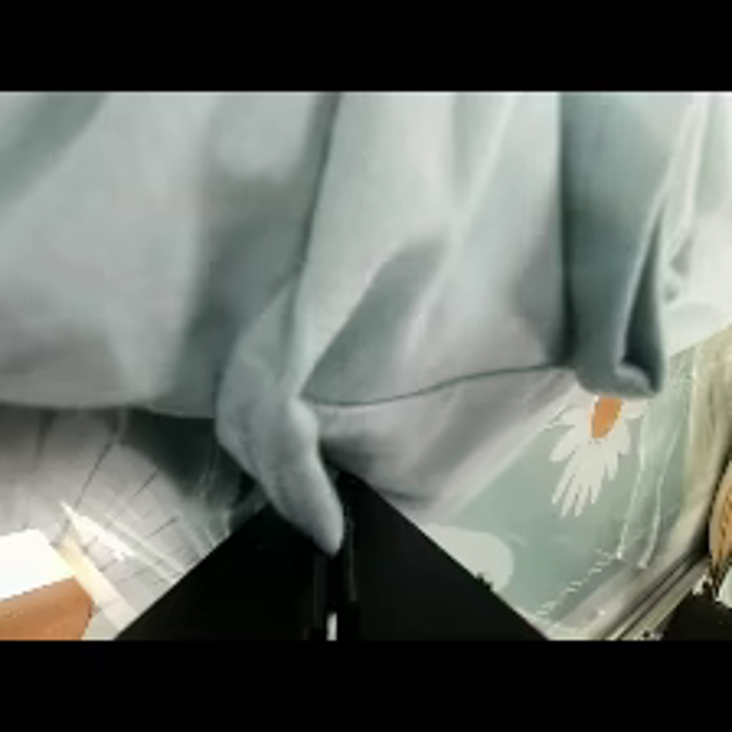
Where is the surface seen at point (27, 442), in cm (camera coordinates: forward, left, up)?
(14.6, 5.8, -1.2)

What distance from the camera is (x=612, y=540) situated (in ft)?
1.566

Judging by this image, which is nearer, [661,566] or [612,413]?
[612,413]

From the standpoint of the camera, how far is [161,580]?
18.7 cm

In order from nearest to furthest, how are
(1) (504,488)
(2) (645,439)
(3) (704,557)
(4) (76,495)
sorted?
(4) (76,495), (1) (504,488), (2) (645,439), (3) (704,557)

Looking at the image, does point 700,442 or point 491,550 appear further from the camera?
point 700,442

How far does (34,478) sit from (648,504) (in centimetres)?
45.3

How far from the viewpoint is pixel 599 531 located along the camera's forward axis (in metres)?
0.449

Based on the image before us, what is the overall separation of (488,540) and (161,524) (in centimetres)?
19.1

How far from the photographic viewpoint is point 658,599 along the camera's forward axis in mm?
604

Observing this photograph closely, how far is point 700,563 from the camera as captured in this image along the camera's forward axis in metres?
0.686

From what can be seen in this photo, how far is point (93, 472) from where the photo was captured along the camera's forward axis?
0.160m

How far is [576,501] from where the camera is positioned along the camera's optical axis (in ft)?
1.332

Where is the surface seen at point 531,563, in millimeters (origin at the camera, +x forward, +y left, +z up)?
(382, -92, -90)

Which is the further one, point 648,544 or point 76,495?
point 648,544

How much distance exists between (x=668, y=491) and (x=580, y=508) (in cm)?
16.5

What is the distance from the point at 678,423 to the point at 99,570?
1.422 feet

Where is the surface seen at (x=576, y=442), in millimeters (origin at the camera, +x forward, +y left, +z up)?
(383, -115, -31)

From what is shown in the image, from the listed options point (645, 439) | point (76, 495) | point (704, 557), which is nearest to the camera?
point (76, 495)

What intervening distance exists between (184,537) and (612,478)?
320 millimetres

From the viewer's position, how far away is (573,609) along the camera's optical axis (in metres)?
0.460

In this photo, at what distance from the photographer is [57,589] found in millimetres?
164
